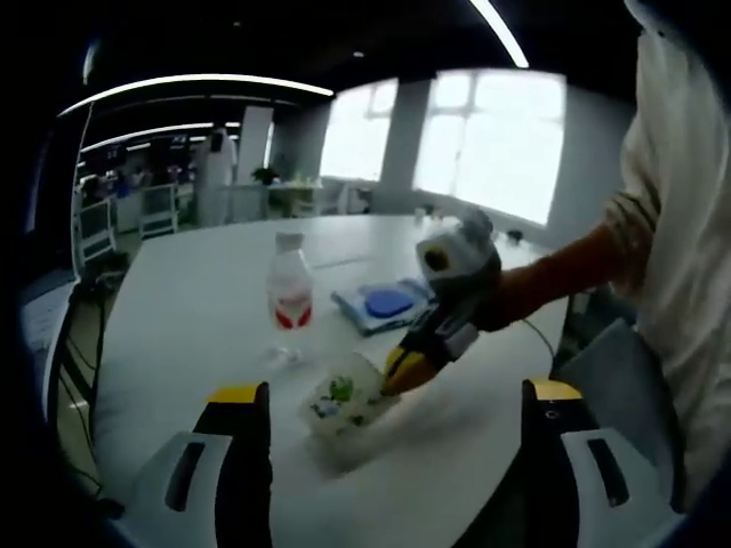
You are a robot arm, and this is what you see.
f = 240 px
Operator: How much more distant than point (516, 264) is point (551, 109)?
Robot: 0.58 m
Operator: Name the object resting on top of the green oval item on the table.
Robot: The oval item is blue, not green, and nothing is seen resting on it.
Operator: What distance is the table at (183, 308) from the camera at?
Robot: 0.34 m
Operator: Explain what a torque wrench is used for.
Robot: A torque wrench is used to tighten a fastener to a specific torque.
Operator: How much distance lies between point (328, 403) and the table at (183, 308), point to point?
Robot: 0.38 m
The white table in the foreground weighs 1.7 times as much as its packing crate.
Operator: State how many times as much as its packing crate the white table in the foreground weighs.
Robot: The white table weighs 1.7 times as much as its packing crate.
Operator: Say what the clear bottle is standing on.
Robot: The clear bottle is standing on the white table.
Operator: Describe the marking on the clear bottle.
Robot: Red shapes on its label
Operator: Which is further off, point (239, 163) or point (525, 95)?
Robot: point (239, 163)
